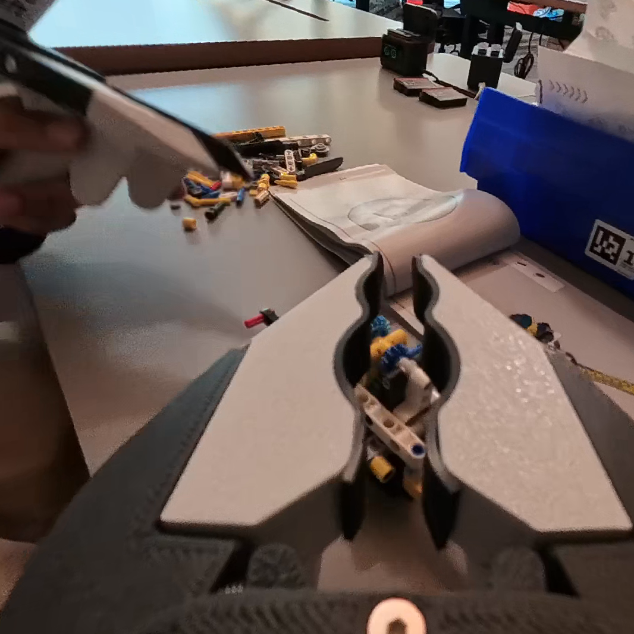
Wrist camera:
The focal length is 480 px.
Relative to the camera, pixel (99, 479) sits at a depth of 7.7 cm.
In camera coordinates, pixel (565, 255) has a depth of 33.9 cm.
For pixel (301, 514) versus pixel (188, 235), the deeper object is pixel (188, 235).
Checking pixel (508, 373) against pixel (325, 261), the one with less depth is pixel (508, 373).
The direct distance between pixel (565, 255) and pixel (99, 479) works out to 35.2 cm.
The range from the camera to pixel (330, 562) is 18.9 cm.
